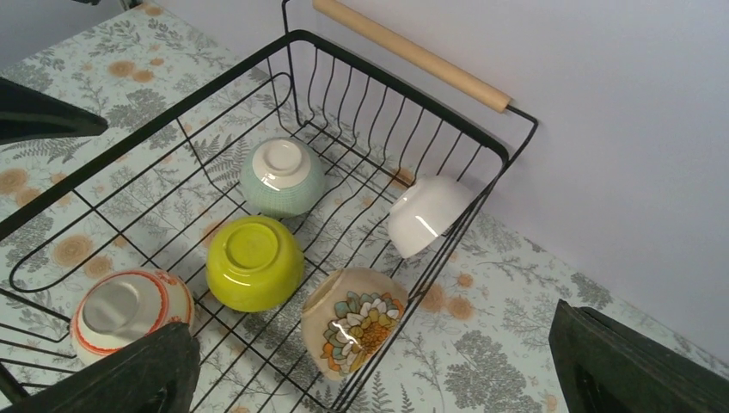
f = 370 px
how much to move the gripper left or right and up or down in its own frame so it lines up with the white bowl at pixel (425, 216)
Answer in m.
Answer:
0.052 metres to the right and 0.101 metres down
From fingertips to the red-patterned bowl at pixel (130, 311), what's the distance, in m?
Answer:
0.340 metres
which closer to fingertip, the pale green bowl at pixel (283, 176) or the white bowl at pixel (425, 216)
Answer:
the white bowl
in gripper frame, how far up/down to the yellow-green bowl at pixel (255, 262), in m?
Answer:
0.147 metres down
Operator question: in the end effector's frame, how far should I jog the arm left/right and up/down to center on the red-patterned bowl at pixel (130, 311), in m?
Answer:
0.229 metres to the left and 0.162 metres down
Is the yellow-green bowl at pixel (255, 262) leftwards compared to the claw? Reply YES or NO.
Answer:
YES
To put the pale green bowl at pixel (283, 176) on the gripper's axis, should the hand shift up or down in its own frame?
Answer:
down
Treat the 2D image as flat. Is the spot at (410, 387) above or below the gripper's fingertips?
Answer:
below
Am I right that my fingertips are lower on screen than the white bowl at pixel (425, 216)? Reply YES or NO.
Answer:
YES
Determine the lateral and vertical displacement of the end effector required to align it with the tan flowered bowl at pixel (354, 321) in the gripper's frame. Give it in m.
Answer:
0.017 metres to the left and 0.151 metres down
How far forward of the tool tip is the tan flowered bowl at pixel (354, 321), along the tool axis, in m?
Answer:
0.173 metres
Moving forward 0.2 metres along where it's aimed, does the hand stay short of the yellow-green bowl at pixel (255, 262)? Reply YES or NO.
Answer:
YES
